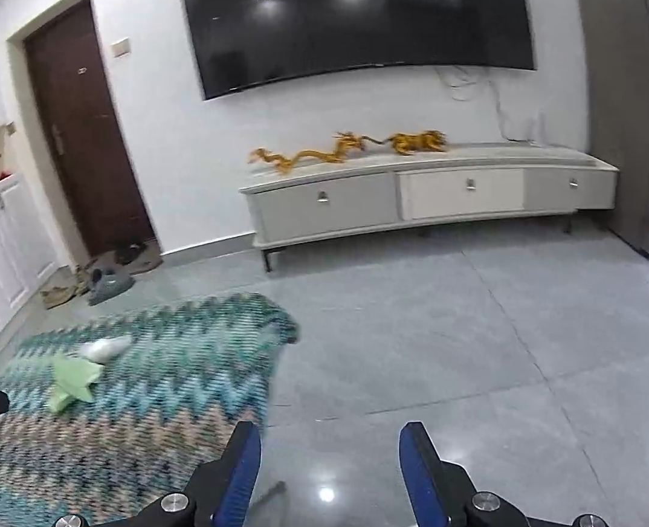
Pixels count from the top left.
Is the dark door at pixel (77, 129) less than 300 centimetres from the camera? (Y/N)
Y
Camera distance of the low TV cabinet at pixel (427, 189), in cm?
154.4 centimetres
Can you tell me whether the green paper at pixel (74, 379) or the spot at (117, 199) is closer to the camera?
the green paper at pixel (74, 379)
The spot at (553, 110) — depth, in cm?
160.0 centimetres
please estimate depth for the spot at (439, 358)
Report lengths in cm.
103.5 centimetres
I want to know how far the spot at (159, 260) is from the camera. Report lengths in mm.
2129 millimetres
